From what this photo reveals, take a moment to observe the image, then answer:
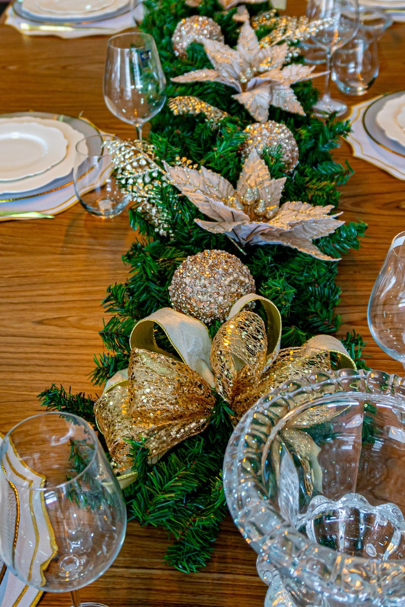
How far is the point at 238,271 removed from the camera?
714 millimetres

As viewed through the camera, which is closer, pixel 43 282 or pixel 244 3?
pixel 43 282

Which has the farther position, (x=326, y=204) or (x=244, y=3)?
(x=244, y=3)

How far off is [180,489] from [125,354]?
0.16 m

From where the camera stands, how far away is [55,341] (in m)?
0.83

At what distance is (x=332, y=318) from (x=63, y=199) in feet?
1.51

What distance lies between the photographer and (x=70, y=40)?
155cm

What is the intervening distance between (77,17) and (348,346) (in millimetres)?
1178

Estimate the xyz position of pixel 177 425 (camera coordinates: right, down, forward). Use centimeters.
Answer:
(-2, 10, 61)

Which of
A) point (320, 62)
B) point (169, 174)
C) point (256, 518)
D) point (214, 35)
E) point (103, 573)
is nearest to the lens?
point (256, 518)

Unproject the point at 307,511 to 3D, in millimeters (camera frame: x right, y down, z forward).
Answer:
(79, 155, 571)

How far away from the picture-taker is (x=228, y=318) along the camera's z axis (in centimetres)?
69

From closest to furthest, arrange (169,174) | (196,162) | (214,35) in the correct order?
(169,174) < (196,162) < (214,35)

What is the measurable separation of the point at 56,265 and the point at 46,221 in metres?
0.11

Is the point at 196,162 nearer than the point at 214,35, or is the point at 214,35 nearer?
the point at 196,162

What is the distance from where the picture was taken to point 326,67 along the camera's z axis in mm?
1373

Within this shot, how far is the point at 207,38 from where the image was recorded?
1.08 meters

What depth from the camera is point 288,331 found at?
0.72 m

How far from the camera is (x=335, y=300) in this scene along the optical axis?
2.61 ft

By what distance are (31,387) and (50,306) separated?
0.13m

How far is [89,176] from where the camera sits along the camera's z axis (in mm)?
1011

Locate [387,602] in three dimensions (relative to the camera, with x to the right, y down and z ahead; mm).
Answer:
(99, 159, 412)

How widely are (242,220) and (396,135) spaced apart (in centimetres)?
53
